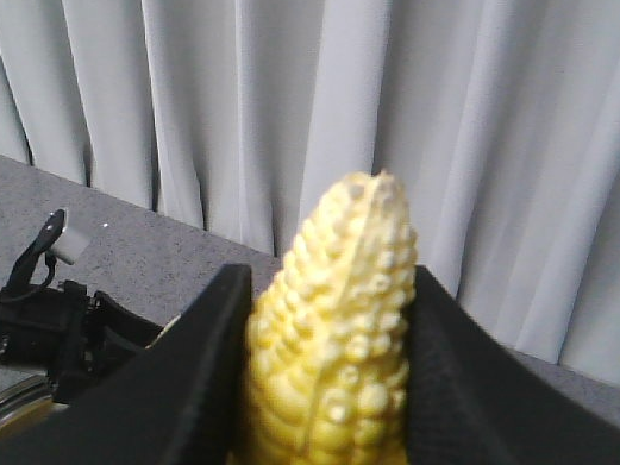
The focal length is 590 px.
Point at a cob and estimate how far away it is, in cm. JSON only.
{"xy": [327, 364], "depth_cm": 8.1}
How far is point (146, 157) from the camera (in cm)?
84.9
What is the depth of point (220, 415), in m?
0.07
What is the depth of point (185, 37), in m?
0.71
